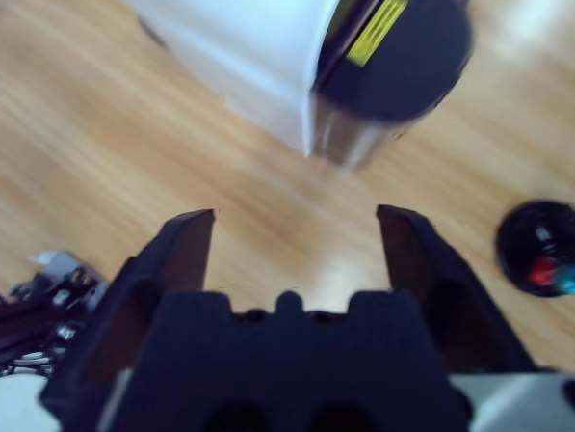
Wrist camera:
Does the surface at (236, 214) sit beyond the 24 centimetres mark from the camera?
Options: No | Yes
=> Yes
